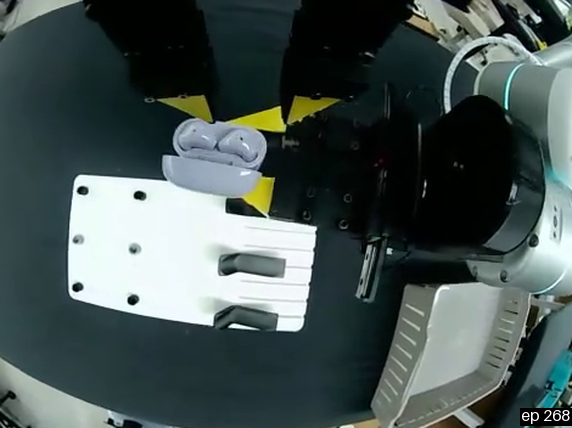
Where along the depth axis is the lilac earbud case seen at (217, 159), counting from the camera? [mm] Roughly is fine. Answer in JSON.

{"value_mm": 128}

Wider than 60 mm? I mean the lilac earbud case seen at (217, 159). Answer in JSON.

{"value": false}

